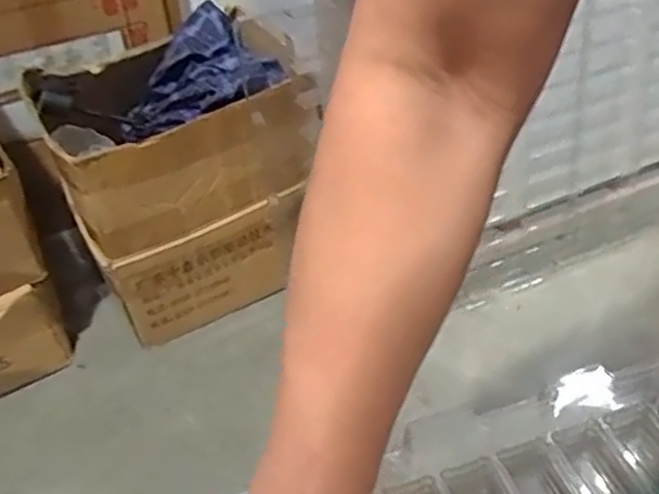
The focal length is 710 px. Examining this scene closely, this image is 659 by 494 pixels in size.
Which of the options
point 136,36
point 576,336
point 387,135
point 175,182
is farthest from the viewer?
point 136,36

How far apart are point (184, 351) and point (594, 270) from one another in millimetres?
593

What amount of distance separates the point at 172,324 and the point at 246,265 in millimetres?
127

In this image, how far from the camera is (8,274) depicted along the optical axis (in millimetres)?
846

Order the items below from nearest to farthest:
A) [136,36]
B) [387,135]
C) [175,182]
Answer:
1. [387,135]
2. [175,182]
3. [136,36]

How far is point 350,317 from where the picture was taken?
28.8 centimetres

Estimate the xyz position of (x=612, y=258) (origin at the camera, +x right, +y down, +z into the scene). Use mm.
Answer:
(420, 17, 1038)

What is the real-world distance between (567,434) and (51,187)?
0.925 meters

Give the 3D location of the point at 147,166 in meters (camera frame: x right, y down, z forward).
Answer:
(-0.204, -0.091, 0.815)

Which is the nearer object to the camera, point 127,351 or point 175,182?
point 175,182

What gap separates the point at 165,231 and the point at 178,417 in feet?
0.762

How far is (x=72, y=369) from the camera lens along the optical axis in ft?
3.179

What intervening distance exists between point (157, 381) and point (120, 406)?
0.178 feet

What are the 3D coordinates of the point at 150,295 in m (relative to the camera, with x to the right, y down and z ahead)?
(-0.229, 0.062, 0.925)

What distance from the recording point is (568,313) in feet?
3.199

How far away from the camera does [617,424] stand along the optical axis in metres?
0.459

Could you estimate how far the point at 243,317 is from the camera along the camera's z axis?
1014 mm

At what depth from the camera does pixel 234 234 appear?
938 mm

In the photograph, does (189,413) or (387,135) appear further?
(189,413)

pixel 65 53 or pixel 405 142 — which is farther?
pixel 65 53

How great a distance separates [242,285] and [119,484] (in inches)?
11.78

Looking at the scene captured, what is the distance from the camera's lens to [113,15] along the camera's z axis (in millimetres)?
1050

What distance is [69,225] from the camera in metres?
1.184
